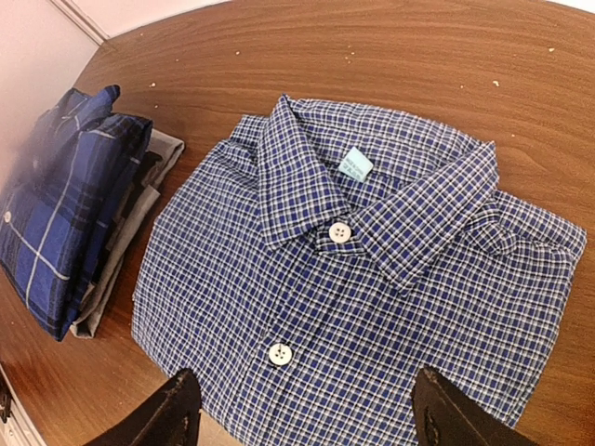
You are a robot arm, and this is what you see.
Is the blue plaid shirt at x=449, y=279 on the gripper's right or left side?
=> right
Is the white button at x=280, y=353 on the gripper's right or left side?
=> left
Please tell me the depth of the white button at x=280, y=353 as seen from the camera. I need it in cm. Number only.
=> 16.6
Would the hand remain short of the blue plaid shirt at x=449, y=279 following a 3 cm forward move along its axis?
=> Yes.
